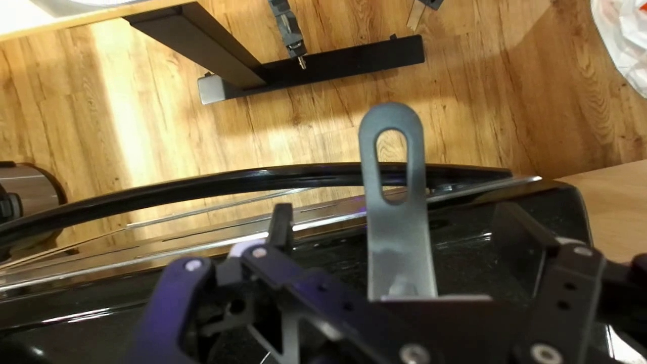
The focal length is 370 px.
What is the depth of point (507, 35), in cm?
112.8
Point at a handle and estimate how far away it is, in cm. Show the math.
Pixel: (399, 242)
Edges: (366, 203), (426, 199)
Apparent span = √((426 − 366)² + (203 − 199)²) = 60 px
Physical span ≈ 2.7 cm
Depth = focal length × physical span ÷ apparent span = 370 × 2.7 ÷ 60 = 16.7 cm
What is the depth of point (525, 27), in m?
1.12
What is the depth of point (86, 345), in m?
0.29
